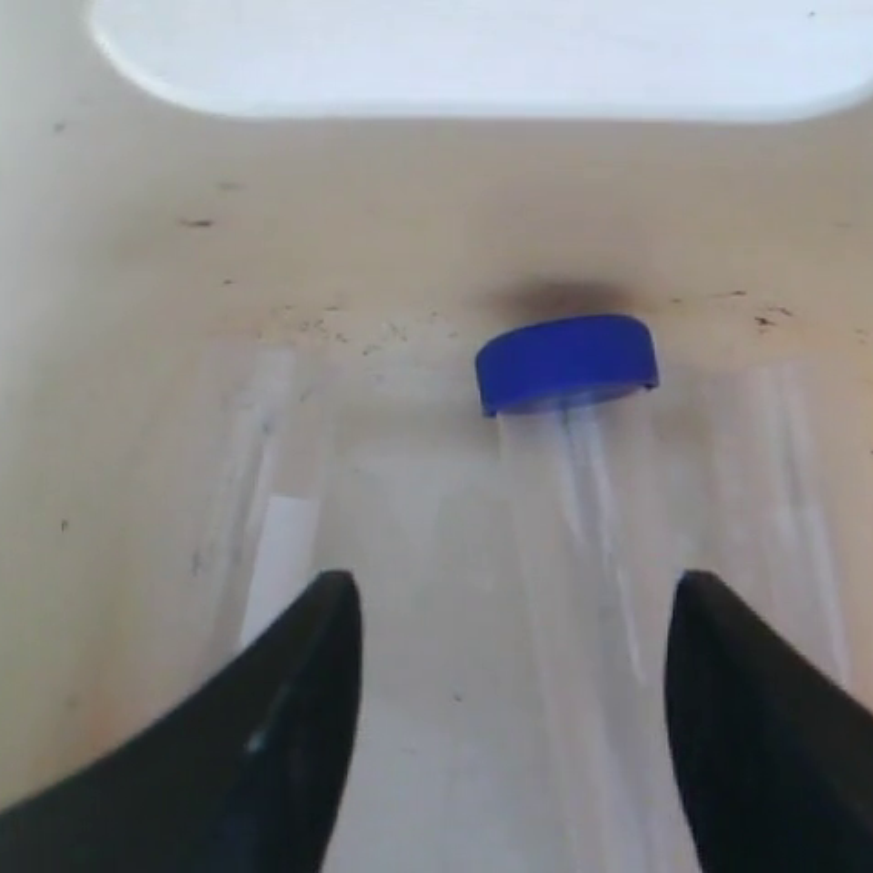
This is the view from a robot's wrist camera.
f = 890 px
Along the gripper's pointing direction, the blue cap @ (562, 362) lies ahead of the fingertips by 2.4 in.
